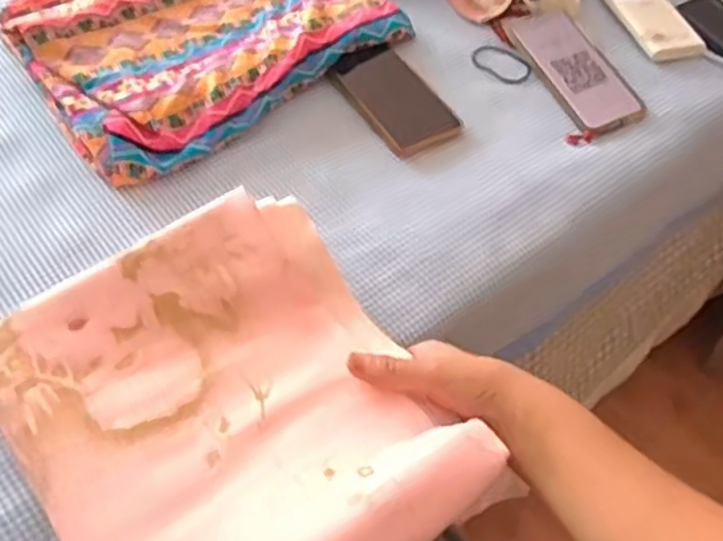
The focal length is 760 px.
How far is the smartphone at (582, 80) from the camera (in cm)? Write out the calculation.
Edges: (530, 13), (620, 127)
True size across the line of sight ≈ 15.3 cm
Size in pixels = √((620 - 530)² + (127 - 13)²) = 145 px
Depth = focal length · true size / size in pixels = 760 · 15.3 / 145 = 80.2 cm
